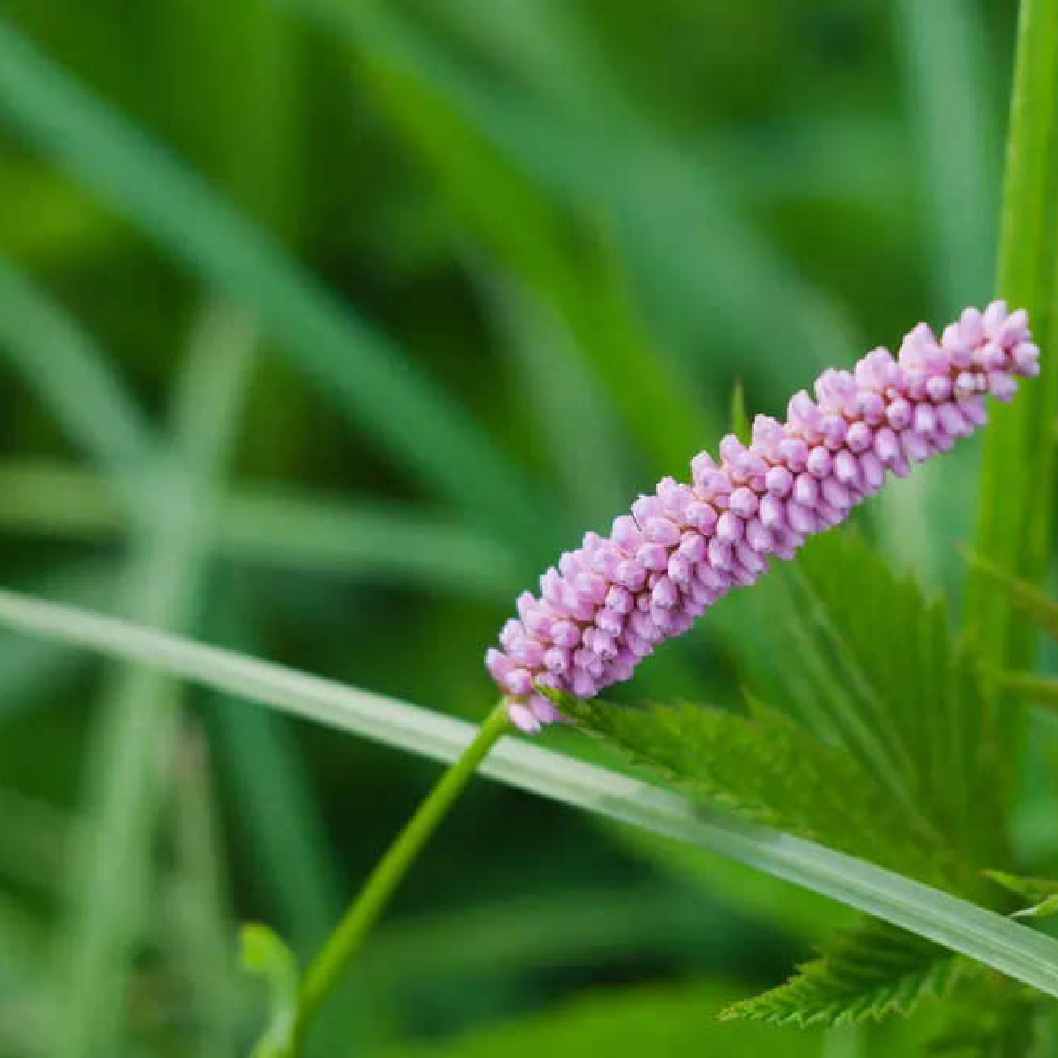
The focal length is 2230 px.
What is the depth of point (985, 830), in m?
0.236
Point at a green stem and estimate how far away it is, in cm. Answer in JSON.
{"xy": [391, 878], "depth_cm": 21.9}
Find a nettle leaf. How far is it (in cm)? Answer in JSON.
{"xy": [767, 778], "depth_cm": 21.6}
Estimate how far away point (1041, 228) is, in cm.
23.2
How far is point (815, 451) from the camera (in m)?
0.195
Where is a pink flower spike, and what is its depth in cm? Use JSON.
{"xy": [752, 507], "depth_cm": 19.7}
